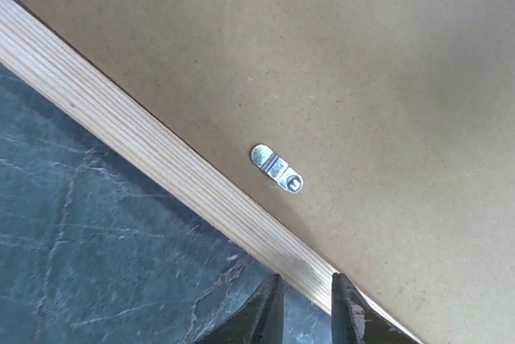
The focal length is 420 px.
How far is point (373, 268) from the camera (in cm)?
18.4
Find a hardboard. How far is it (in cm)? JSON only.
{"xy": [406, 91], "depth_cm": 17.0}
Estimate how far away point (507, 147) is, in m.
0.20
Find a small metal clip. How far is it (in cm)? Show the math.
Location: (274, 165)
Edges: (253, 148), (300, 188)
Size in pixels = √((300 − 253)² + (188 − 148)²) = 62 px
Actual size ≈ 2.3 cm
Depth = focal length × actual size / size in pixels = 420 × 2.3 / 62 = 15.6 cm
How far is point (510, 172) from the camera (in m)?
0.20
